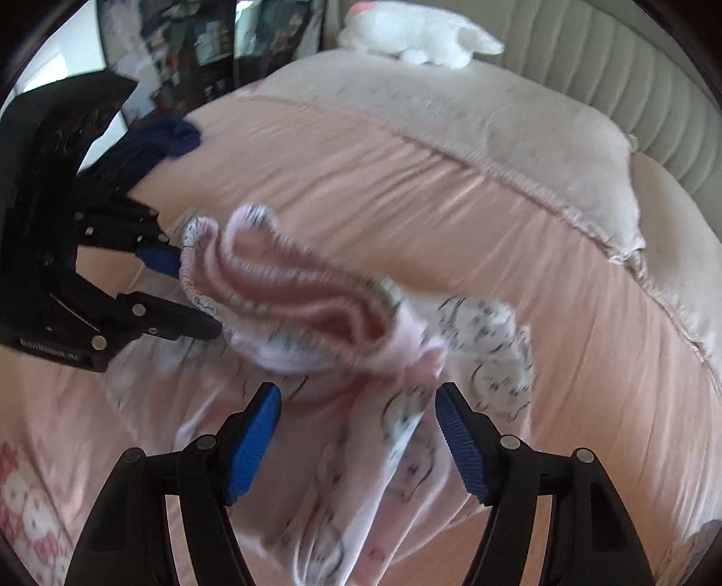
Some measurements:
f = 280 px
### Pixel (495, 339) is how far from the camera? No need to be exact.
around 149 mm

### I wonder if pixel (210, 297) is further away from the camera than pixel (505, 424). Write 1 for yes and 0 for no.
1

### What's the depth of pixel (453, 185) in this frame? No need to be exact.
around 249 mm

### From the camera's viewpoint, is pixel (187, 121) closer in than pixel (564, 189)? Write 1 for yes and 0 for no.
0

### What's the depth of pixel (335, 324) in this frame? No need to be exact.
around 145 mm

### Using depth, how far is pixel (335, 324) from pixel (505, 424)? No need to be exact.
around 111 mm

